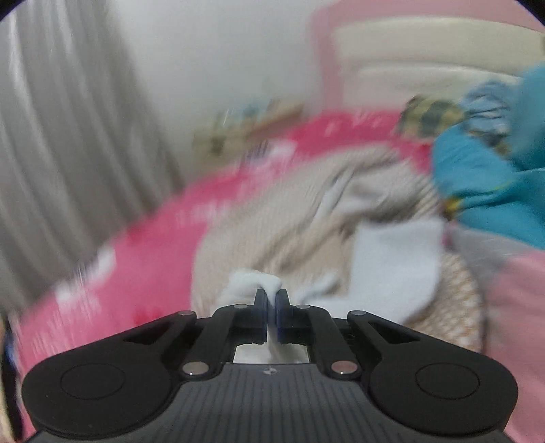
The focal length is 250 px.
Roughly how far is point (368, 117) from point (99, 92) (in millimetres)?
1376

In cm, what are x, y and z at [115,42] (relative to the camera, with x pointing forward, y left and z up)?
(99.2, 89.9, 114.0)

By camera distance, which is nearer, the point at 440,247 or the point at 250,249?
the point at 440,247

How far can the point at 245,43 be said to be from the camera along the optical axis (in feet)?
3.54

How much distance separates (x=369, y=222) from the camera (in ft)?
1.06

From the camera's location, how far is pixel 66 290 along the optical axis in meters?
0.49

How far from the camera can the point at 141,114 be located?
4.085 ft

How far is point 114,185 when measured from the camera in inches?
48.19

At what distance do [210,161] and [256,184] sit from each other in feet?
2.73

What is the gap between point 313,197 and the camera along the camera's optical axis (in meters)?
0.44

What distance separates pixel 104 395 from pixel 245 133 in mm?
1137

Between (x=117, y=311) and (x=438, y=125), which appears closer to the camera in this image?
(x=117, y=311)

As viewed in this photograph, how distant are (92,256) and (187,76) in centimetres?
118.0

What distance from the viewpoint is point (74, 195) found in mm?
1076

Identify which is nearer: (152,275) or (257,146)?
(152,275)

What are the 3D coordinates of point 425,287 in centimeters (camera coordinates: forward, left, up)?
(21.9, -15.7, -5.1)

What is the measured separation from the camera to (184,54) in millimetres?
1173

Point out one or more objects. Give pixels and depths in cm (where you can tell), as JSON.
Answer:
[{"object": "beige knit", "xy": [273, 225], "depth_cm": 42.3}, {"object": "white sweatshirt", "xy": [254, 283]}]
